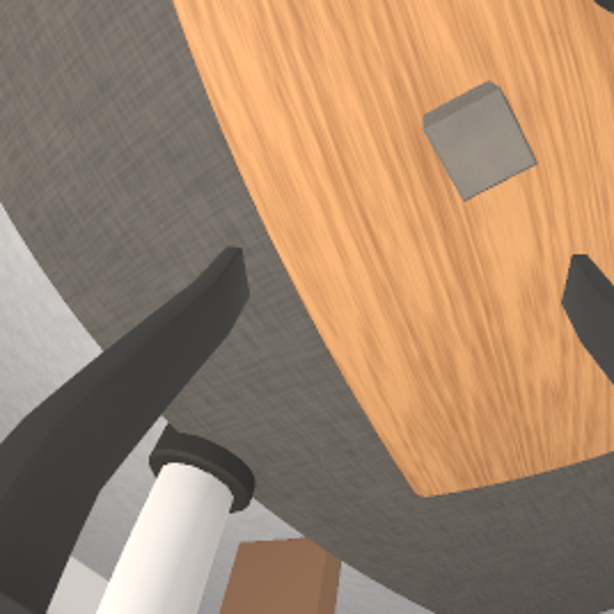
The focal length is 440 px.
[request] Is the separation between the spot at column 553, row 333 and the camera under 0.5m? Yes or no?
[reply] yes
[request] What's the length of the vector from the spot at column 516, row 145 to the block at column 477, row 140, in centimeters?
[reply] 1.5
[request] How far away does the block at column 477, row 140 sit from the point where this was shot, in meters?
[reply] 0.140
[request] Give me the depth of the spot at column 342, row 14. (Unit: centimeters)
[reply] 15.3
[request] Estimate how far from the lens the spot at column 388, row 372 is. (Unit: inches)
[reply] 10.0
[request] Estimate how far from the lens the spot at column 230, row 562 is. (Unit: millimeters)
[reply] 2297
